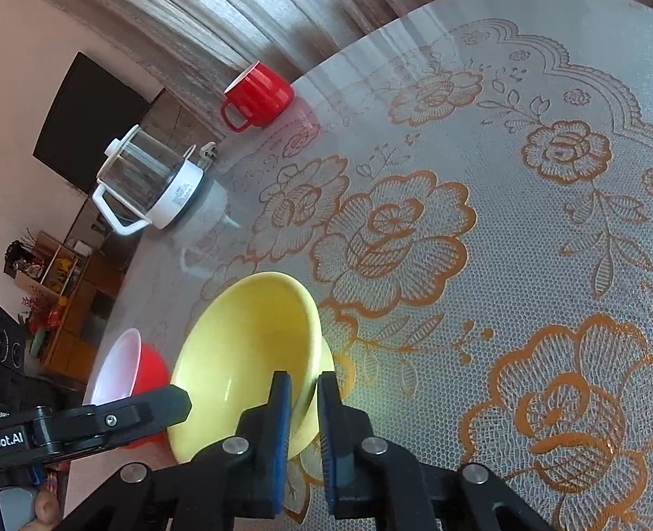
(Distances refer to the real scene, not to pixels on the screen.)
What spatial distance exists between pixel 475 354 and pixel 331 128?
280 mm

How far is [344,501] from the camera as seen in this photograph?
61 millimetres

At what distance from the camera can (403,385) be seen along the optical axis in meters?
0.14

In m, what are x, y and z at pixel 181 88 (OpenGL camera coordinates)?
(-0.752, 0.969, -1.465)

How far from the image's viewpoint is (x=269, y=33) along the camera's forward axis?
1.28 meters

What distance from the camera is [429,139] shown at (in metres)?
0.22

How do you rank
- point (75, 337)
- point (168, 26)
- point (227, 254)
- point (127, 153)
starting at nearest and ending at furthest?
point (227, 254), point (127, 153), point (168, 26), point (75, 337)

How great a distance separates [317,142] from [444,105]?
0.14 m

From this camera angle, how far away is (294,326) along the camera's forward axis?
17.8 cm

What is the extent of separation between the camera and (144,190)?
487mm

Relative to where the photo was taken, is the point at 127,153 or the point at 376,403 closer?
the point at 376,403

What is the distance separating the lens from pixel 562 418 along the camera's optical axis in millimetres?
89

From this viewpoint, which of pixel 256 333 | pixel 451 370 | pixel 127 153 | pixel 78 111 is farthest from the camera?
pixel 78 111

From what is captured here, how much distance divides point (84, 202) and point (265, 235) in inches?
103.09

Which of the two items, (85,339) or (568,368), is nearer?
(568,368)

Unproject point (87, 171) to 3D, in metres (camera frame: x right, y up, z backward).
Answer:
(-1.678, 0.719, -1.845)

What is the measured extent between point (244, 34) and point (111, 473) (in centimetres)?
170.0

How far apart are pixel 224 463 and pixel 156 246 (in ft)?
1.81

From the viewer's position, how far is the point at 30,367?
6.097ft

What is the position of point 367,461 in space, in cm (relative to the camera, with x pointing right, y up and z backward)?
(1.1, -4.7, -7.0)

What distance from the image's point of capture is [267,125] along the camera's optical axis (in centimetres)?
49.0

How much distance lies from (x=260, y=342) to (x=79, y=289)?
2909mm
